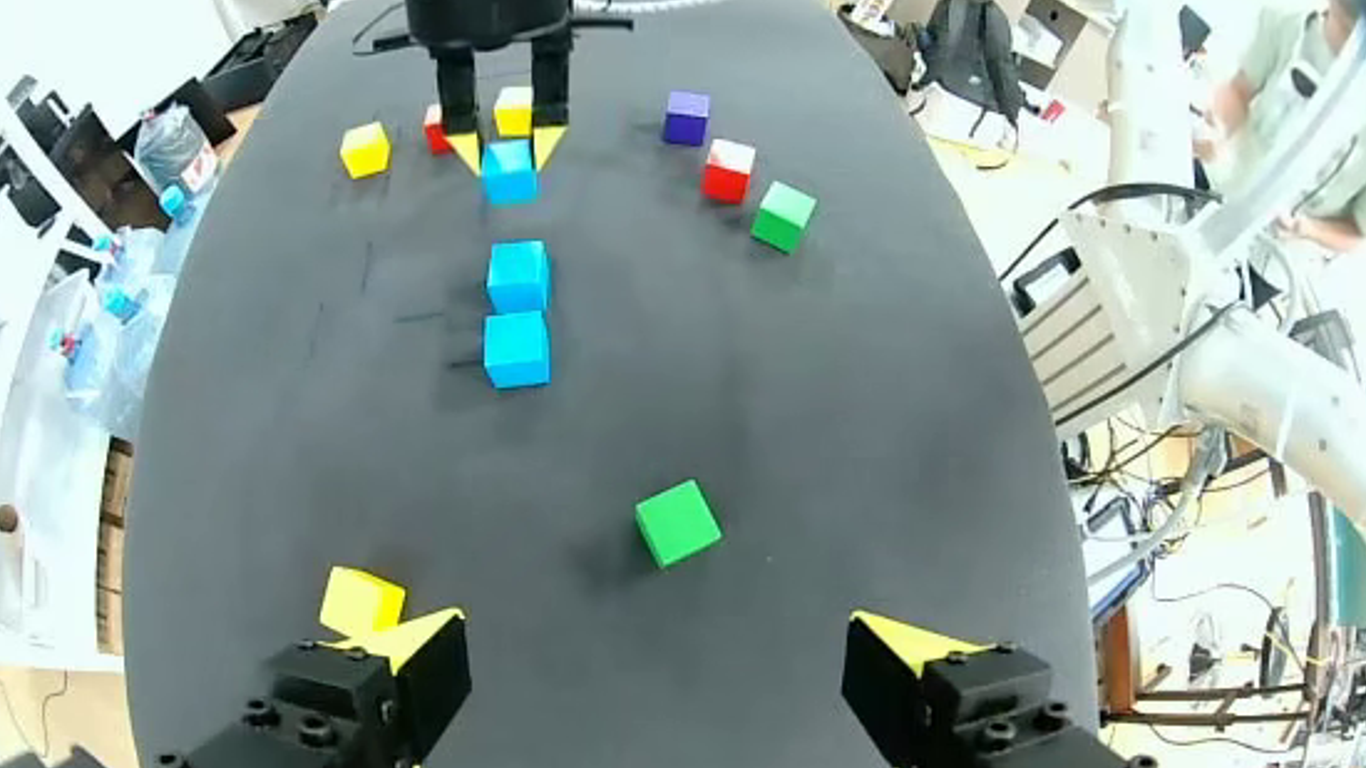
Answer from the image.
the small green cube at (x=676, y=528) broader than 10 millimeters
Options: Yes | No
Yes
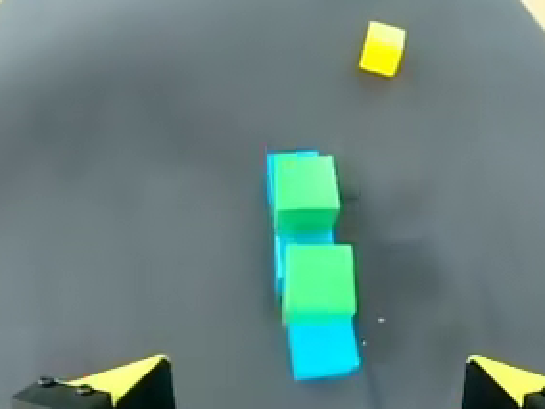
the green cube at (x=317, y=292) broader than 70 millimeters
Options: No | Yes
No
